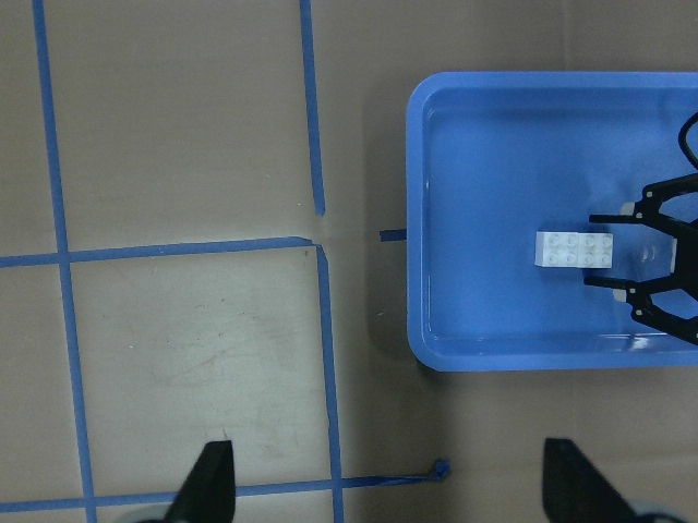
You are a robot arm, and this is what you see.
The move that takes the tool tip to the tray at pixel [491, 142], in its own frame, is 4.7 inches to the right, 5.4 inches up and 13.0 inches forward.
